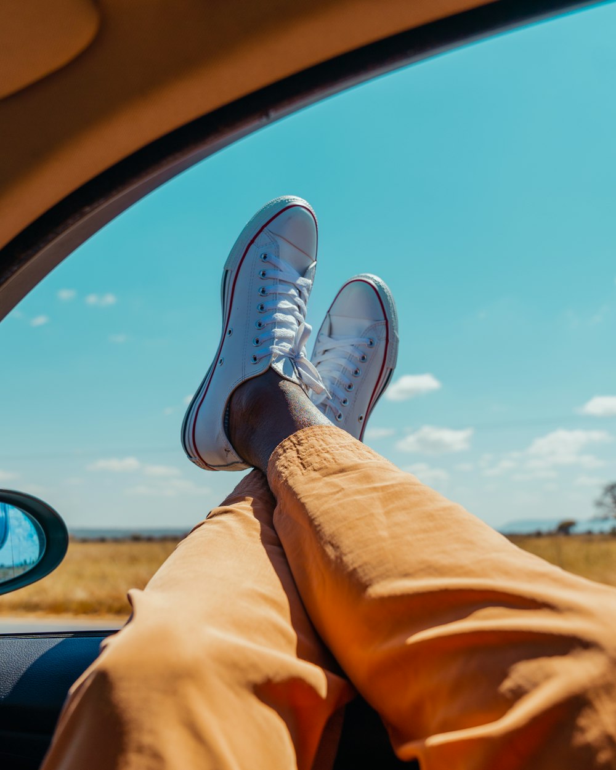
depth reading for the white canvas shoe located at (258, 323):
77.5 cm.
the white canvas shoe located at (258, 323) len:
27.3 cm.
